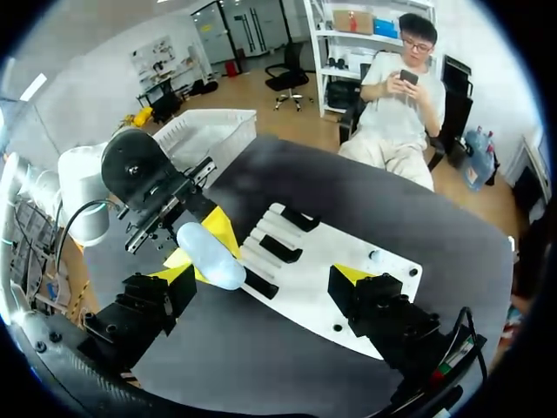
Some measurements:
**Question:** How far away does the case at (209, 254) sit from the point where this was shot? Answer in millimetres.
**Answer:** Approximately 114 millimetres.

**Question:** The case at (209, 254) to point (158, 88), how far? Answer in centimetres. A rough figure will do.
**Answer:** Straight line: 427 centimetres.

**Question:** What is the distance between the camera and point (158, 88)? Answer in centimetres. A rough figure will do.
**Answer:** Estimated at 280 centimetres.

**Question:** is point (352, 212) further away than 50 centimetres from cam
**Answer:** no

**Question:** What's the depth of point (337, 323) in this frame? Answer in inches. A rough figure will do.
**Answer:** Looks like 8 inches.

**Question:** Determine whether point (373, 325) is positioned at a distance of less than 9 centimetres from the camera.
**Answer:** yes

